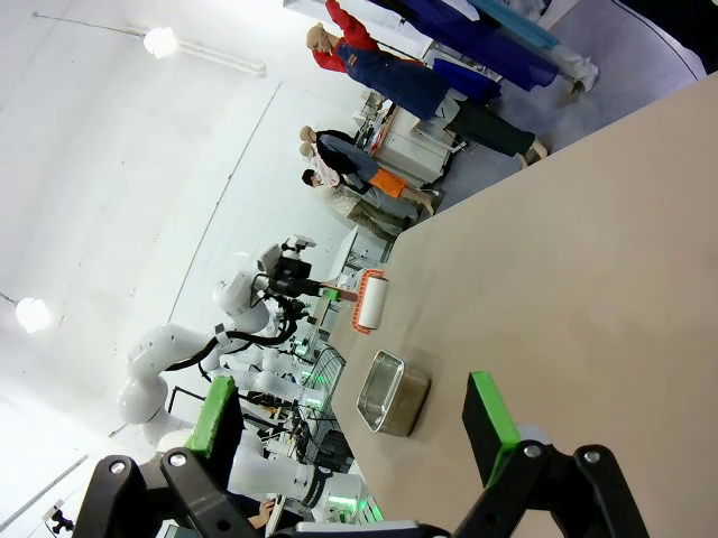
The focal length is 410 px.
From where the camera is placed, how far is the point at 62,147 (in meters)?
3.666

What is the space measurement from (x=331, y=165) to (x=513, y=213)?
3.773 m

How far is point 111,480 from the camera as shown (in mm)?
69

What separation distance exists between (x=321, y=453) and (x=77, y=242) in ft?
12.134

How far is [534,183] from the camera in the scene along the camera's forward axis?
562mm

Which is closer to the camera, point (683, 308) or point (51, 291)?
point (683, 308)

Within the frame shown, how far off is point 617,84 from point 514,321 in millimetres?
1989

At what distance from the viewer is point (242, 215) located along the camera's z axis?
4480 millimetres

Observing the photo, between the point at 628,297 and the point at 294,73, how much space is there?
4912 millimetres

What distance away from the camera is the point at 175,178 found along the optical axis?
4196mm

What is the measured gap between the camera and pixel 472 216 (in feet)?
2.478

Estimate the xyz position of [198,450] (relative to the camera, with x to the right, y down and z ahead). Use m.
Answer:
(-0.041, 0.044, 0.090)

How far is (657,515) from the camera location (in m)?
0.186

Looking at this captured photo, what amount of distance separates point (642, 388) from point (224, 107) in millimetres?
4904

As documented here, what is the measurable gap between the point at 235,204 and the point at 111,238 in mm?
1496

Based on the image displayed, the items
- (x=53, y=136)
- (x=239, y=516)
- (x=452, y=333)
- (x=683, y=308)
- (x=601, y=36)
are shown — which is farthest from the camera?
(x=53, y=136)

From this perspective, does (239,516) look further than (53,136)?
No

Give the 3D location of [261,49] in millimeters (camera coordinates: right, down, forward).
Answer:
(-1140, -2617, 4120)

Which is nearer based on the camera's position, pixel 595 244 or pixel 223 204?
pixel 595 244

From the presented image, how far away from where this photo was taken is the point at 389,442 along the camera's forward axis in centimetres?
68.0

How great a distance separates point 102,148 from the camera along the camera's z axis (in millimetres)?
3859

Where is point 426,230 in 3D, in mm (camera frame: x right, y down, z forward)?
(168, -117, 1021)

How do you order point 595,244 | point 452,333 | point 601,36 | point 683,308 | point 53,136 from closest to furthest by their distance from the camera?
1. point 683,308
2. point 595,244
3. point 452,333
4. point 601,36
5. point 53,136
